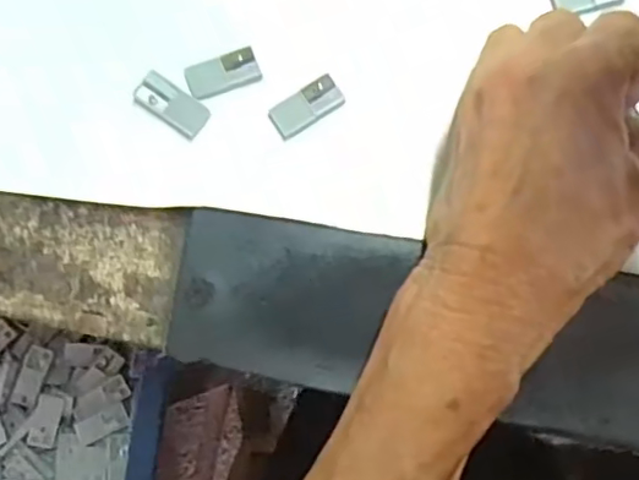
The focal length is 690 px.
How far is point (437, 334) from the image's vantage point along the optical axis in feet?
0.65

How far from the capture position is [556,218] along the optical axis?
191mm

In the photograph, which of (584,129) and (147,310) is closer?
(584,129)

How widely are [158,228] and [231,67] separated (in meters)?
0.07

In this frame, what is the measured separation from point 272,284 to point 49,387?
213mm

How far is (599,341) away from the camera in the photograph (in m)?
0.23

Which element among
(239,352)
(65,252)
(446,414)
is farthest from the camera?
(65,252)

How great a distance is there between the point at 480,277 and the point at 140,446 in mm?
220

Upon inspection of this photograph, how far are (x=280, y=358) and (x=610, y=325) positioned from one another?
4.45 inches

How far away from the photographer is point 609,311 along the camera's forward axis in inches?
9.25

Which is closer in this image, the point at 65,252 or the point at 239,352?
the point at 239,352

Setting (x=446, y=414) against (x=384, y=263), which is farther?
(x=384, y=263)

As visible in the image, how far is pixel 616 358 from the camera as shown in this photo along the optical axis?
23.3 cm

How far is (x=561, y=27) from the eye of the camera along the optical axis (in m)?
0.22

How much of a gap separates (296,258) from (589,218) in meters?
0.10

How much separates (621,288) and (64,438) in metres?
0.29

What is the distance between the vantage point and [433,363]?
0.639 ft

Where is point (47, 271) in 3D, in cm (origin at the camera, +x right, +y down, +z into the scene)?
(-10.0, 1.1, 25.2)

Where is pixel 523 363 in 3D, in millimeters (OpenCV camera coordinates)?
(57, 34, 192)

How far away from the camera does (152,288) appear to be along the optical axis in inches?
9.89

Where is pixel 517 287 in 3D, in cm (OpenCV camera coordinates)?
(5.5, 1.3, 19.1)

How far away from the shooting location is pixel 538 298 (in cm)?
19.0

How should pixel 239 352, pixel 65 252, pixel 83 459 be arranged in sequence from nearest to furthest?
1. pixel 239 352
2. pixel 65 252
3. pixel 83 459
